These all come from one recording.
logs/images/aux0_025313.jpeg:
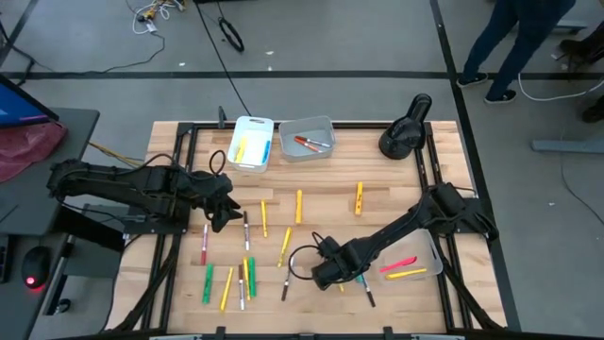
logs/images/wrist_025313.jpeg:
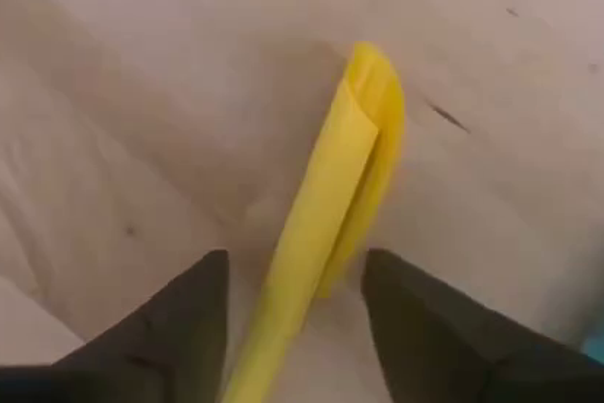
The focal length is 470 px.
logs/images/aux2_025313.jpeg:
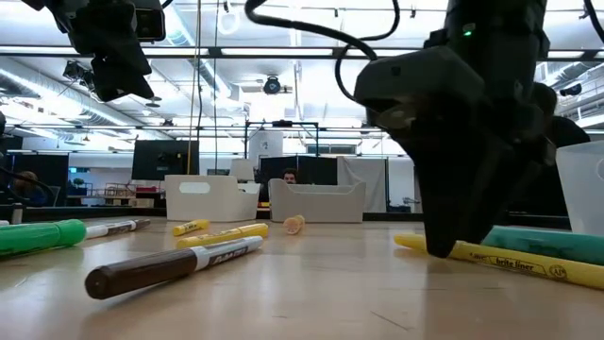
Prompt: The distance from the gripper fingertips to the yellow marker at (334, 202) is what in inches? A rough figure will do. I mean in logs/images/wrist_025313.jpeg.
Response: 1 inch.

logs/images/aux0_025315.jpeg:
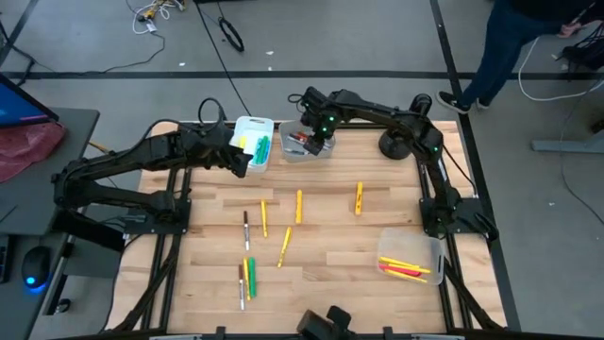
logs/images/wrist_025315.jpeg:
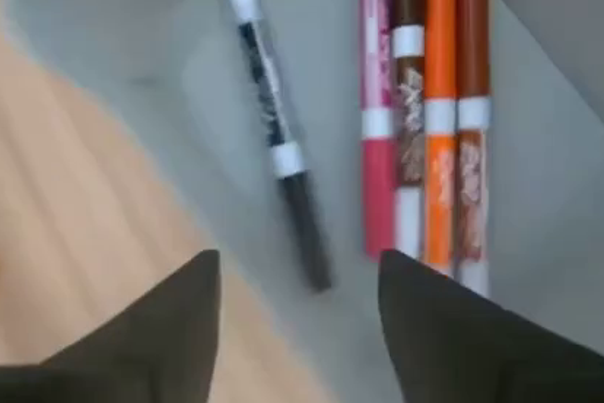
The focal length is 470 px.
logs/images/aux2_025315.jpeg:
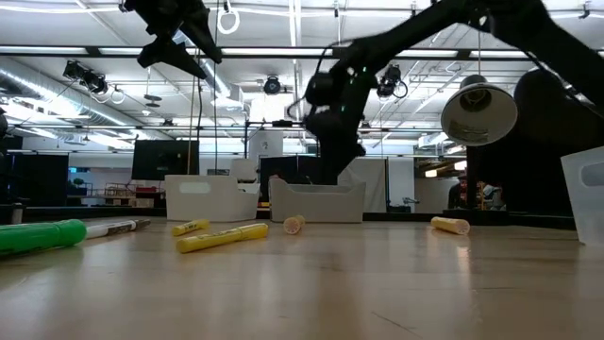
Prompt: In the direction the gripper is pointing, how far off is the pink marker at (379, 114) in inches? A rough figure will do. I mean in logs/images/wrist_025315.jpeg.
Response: 3 inches.

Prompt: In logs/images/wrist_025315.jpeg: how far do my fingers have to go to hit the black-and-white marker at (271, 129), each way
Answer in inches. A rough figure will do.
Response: Left 0 inches / up 1 inch / forward 3 inches.

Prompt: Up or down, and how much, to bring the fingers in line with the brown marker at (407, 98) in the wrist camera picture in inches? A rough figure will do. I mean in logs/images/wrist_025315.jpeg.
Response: Up 1 inch.

